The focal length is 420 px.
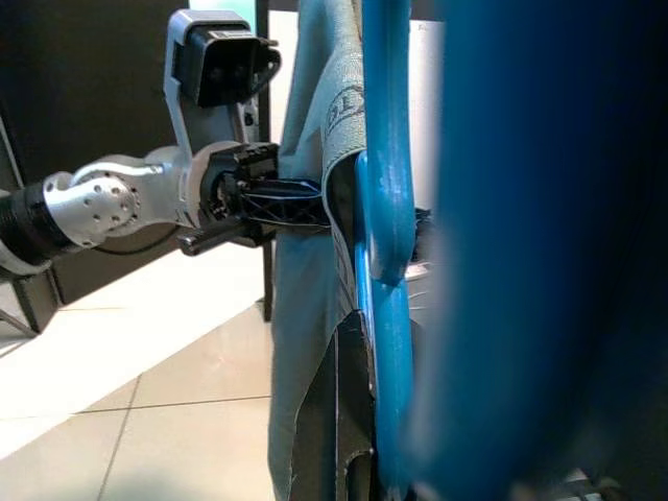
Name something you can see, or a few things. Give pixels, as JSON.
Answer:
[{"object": "blue bar", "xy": [381, 157]}]

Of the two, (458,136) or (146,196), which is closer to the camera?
(458,136)

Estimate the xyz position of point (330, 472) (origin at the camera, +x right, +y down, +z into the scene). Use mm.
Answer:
(0, 35, 65)

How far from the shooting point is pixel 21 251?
11.97 inches

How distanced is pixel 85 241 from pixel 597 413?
0.33 metres

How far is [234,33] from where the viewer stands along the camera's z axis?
24.6 centimetres

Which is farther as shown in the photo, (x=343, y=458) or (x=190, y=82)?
(x=190, y=82)

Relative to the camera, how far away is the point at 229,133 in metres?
0.28

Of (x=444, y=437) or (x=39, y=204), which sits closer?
(x=444, y=437)

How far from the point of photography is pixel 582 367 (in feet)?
0.24

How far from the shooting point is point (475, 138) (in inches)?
2.66

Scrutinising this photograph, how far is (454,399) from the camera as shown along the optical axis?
0.08 m

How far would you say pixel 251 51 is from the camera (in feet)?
0.84

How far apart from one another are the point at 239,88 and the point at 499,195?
0.24 m

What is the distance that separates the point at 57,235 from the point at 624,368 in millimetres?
339

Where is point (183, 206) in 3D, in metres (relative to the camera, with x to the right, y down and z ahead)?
(-0.098, -0.025, 0.274)

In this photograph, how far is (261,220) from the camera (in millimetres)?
224
